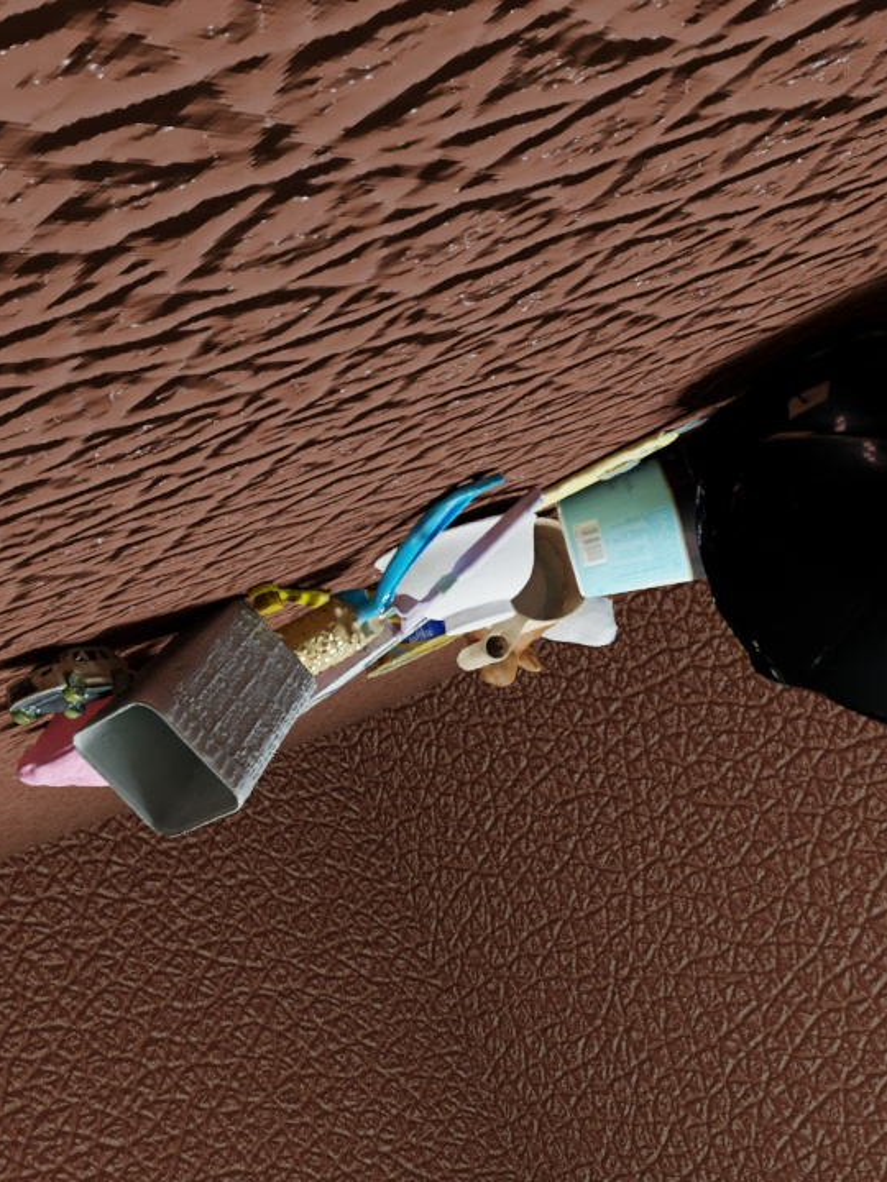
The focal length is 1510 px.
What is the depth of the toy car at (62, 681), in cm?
86.0
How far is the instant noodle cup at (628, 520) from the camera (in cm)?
112.3
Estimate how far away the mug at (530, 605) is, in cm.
121.2
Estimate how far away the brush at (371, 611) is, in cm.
96.2
